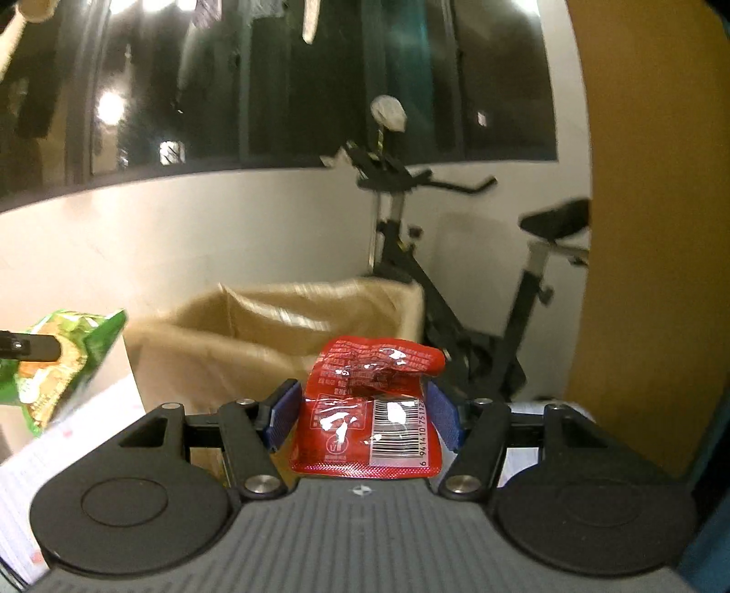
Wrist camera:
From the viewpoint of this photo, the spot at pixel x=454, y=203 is 53 in away.
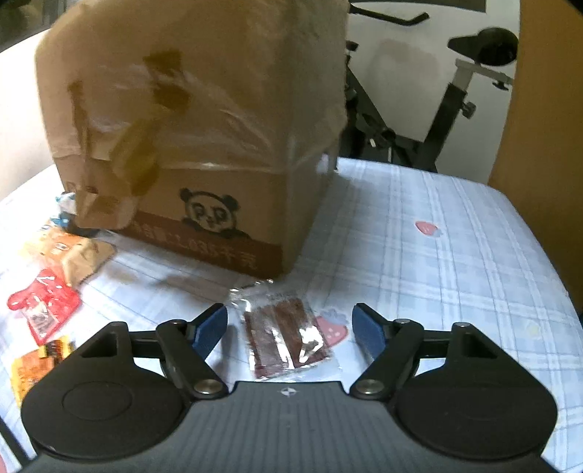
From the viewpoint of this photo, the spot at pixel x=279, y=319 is 7 in away.
